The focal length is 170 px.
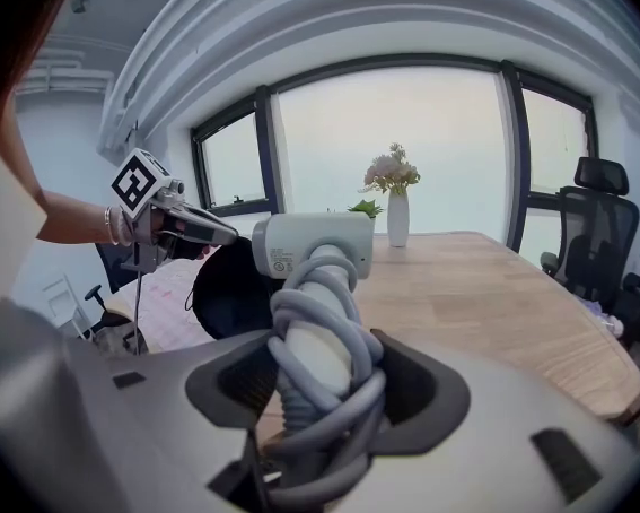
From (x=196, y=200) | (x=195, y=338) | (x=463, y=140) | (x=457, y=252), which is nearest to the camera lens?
(x=195, y=338)

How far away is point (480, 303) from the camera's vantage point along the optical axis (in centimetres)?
24.4

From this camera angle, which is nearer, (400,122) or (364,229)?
(364,229)

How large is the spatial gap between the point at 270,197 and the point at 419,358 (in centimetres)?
132.6

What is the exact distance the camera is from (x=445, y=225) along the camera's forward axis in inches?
37.39

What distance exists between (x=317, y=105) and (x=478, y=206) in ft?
4.150

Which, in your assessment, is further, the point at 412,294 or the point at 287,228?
the point at 412,294

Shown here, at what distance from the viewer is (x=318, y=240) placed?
13.3 cm

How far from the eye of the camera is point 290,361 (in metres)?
0.070

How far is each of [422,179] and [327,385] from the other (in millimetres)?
1178

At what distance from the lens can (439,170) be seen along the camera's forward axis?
0.839 meters

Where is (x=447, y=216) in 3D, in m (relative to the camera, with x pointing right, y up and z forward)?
(0.824, 0.252, 0.925)

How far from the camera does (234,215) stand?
4.889ft

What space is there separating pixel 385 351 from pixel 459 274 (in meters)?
0.408

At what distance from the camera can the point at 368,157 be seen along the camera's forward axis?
3.170ft

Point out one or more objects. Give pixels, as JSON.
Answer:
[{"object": "bag", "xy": [229, 292]}]

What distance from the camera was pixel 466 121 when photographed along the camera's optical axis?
25.65 inches

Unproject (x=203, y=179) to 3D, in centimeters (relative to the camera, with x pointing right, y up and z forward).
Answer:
(-118.2, 76.5, 144.2)
